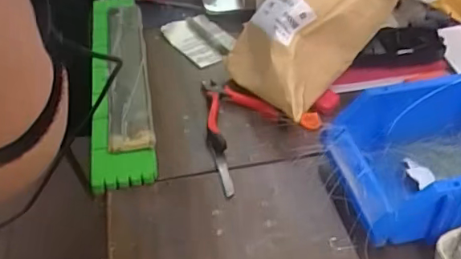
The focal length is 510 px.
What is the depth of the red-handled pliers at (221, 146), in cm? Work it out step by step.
Opposite edges: (227, 84), (228, 198)
Real size across the view ≈ 11.8 cm
Size in pixels = √((228 − 227)² + (198 − 84)²) = 114 px
Distance = focal length × real size ÷ size in pixels = 510 × 11.8 ÷ 114 = 52.8 cm
